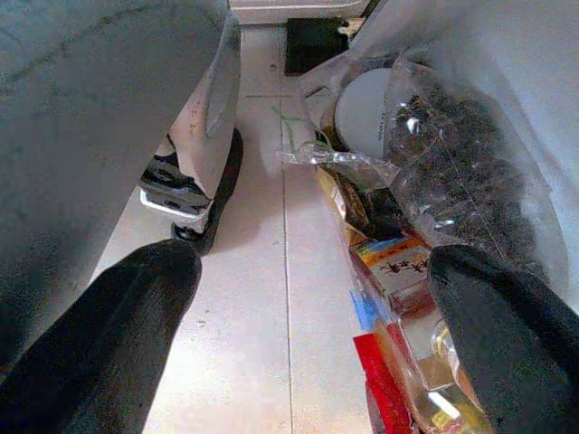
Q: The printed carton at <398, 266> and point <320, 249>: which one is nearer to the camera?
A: the printed carton at <398, 266>
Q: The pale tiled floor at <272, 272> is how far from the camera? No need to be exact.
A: about 23 in
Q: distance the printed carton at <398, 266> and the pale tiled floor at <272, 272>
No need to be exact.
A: about 11 in
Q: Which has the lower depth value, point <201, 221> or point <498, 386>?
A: point <498, 386>
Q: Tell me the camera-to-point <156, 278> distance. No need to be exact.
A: about 3 in
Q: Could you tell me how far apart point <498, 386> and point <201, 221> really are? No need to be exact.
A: about 15 in
